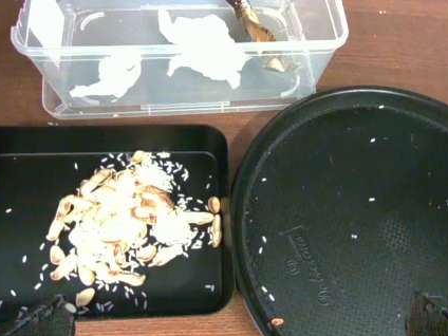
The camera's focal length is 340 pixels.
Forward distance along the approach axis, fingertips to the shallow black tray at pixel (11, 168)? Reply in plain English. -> The shallow black tray at pixel (11, 168) lies ahead of the gripper tips, along the gripper axis, by 25.9 centimetres.
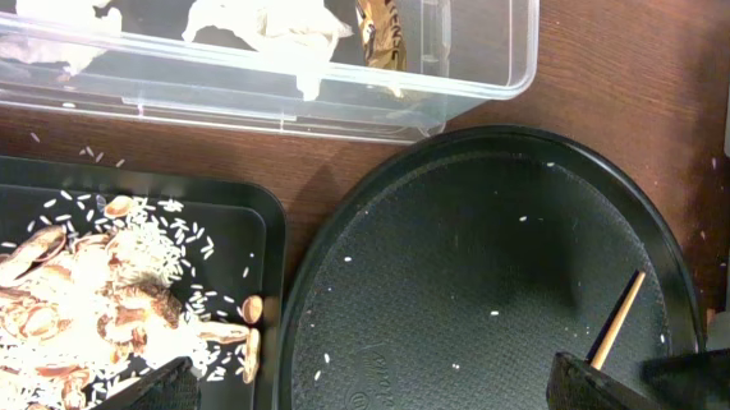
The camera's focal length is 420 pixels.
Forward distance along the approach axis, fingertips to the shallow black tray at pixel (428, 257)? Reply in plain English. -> The shallow black tray at pixel (428, 257) lies ahead of the gripper tips, along the gripper axis, by 19.7 centimetres.
